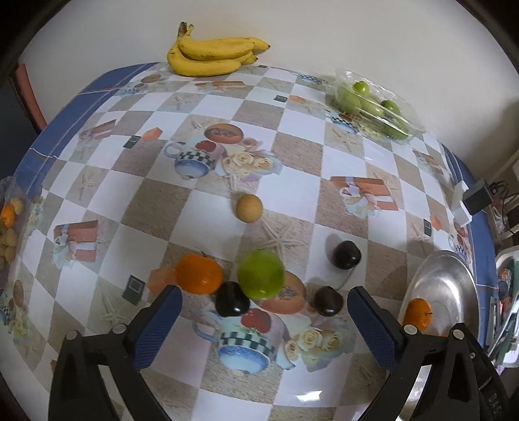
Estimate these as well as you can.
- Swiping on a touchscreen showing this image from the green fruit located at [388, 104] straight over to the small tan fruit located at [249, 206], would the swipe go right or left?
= left
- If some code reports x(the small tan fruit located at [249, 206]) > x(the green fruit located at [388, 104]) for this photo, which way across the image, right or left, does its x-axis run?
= left
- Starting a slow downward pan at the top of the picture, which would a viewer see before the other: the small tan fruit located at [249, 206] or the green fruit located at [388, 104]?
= the green fruit
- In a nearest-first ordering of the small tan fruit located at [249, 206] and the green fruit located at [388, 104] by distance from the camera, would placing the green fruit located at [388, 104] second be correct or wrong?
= correct
